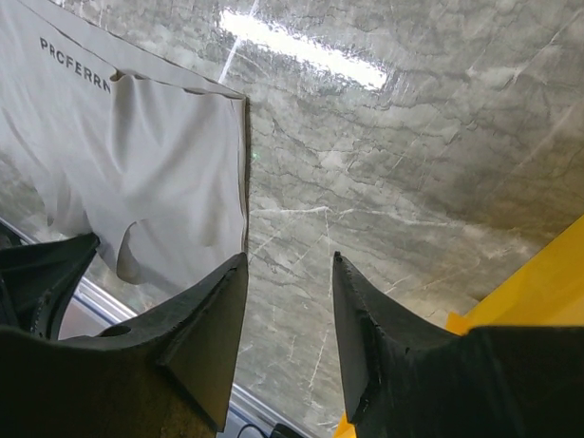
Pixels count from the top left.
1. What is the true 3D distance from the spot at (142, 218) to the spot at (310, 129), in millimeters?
Roughly 183 mm in a straight line.
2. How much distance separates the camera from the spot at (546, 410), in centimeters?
Close to 2.9 cm.
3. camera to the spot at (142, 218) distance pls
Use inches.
That's 11.9 in.
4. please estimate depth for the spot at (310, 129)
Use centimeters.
About 17.8 cm from the camera.
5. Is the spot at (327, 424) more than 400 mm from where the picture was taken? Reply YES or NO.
NO
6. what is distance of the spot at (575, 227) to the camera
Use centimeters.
Depth: 13.5 cm.
